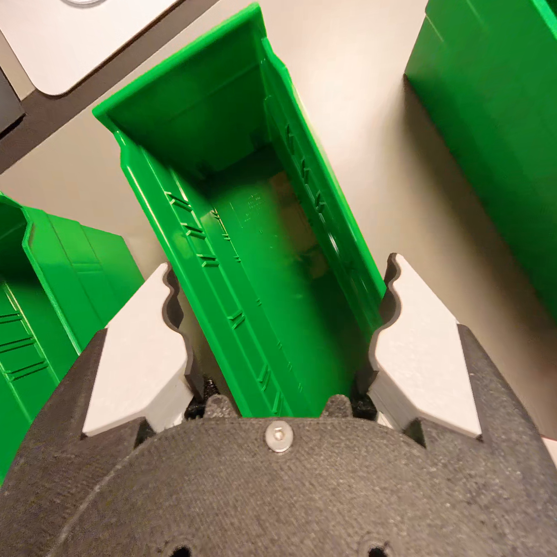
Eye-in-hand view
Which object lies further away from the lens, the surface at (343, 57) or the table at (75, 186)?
Farther: the table at (75, 186)

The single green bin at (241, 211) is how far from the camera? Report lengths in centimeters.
About 22.4 cm from the camera.

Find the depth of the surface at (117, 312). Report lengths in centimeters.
The depth is 18.4 cm.

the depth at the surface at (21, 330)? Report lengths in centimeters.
Roughly 19.8 cm from the viewpoint.

